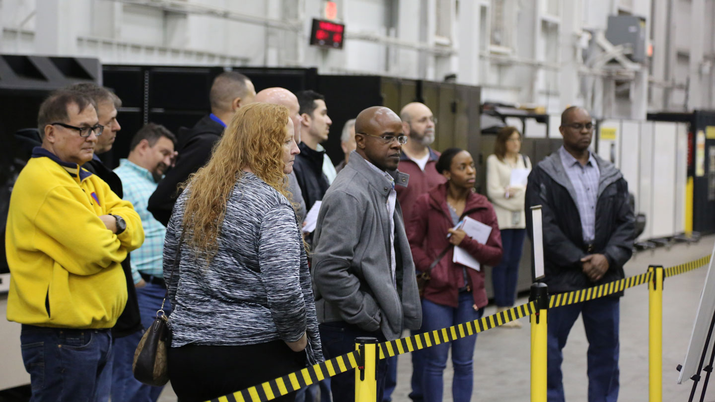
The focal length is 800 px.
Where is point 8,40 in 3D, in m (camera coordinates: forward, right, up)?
(8.76, -3.85, 1.77)

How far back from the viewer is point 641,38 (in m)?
17.6

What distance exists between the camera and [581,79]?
65.0 feet

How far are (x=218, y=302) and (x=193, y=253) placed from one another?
0.17 meters

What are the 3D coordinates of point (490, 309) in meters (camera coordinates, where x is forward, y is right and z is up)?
(7.97, 1.34, -1.09)

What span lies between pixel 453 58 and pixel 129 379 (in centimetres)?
1374

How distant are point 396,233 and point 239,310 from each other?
1.08 m

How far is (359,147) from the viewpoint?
3.36 meters

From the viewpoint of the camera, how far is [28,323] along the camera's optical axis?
286 centimetres

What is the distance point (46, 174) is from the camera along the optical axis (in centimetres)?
285

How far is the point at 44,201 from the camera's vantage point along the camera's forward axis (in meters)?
2.81

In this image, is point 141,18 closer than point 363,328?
No

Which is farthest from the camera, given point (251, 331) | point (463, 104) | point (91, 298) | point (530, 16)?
point (530, 16)

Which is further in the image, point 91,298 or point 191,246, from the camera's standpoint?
point 91,298

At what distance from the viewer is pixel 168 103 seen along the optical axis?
6.81 metres

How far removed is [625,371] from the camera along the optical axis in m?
5.86

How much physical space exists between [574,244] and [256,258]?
2.40 meters

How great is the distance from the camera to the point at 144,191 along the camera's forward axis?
430 cm

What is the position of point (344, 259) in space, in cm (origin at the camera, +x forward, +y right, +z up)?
(310, -5, -23)

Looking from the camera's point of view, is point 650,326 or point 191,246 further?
point 650,326

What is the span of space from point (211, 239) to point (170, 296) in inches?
14.3

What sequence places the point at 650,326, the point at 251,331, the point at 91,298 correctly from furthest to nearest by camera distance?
the point at 650,326 → the point at 91,298 → the point at 251,331

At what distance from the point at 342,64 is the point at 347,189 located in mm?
11314
